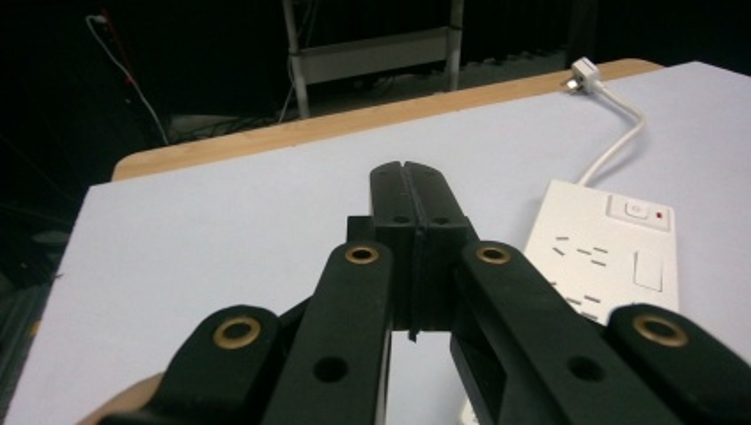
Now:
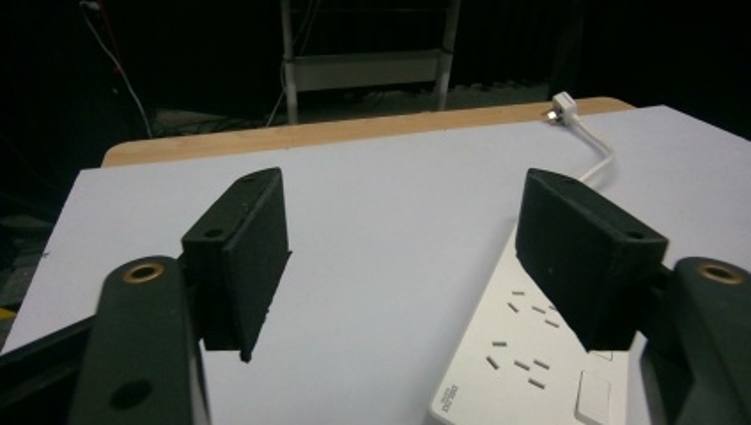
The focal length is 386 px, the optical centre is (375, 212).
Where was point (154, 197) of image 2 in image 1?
[164, 208]
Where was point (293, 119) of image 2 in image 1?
[304, 113]
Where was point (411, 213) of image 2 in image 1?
hidden
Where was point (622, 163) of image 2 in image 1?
[654, 129]
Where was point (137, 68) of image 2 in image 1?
[148, 76]
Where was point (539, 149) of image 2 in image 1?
[561, 122]
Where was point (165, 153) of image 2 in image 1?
[174, 160]
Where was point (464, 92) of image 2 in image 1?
[477, 69]
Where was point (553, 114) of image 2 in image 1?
[573, 83]
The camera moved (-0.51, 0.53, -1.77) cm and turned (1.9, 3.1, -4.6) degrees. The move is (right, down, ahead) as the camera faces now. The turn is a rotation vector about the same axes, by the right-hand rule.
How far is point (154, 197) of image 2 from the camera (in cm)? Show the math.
Same point in image 1: (164, 208)
Lens distortion: small
With the camera's turn undone = (164, 208) rotated by (-1.9, -3.1, 4.6) degrees = (137, 203)
Shift in x = 137 − 154 = -17 px
Pixels from centre = 137 − 375 = -238 px
Depth = (focal length × move right − pixels from centre × move ahead) / shift = (386 × (-0.51) − (-238) × (-1.77)) / (-17) = (-196.86 − 421.26) / (-17) = -618.12 / (-17) = 36.4 cm
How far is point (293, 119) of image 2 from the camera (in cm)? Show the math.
Same point in image 1: (304, 113)
Lens distortion: small
With the camera's turn undone = (304, 113) rotated by (-1.9, -3.1, 4.6) degrees = (291, 119)
Shift in x = 291 − 293 = -2 px, too small to triangulate
Estimated depth ≈ 173.7 cm
